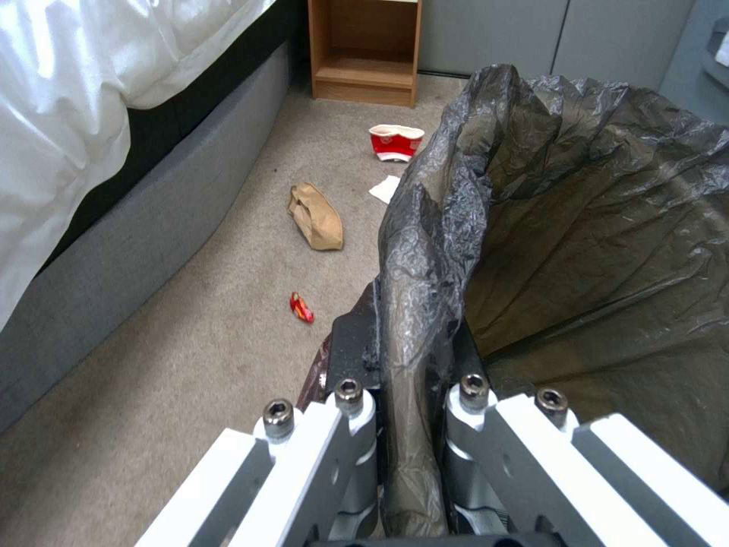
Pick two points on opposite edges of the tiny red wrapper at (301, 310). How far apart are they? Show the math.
True size ~ 6.5 cm
Edges: (291, 295), (310, 323)
Size in pixels = sqrt((310 - 291)**2 + (323 - 295)**2) = 34 px
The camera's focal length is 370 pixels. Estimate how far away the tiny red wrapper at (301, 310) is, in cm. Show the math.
Depth = focal length * true size / size in pixels = 370 * 6.5 / 34 = 70.7 cm
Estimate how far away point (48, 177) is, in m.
0.45
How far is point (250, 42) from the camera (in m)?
0.94
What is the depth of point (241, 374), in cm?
66.2
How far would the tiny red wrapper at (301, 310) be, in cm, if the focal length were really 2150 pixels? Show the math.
Depth = focal length * true size / size in pixels = 2150 * 6.5 / 34 = 411.0 cm
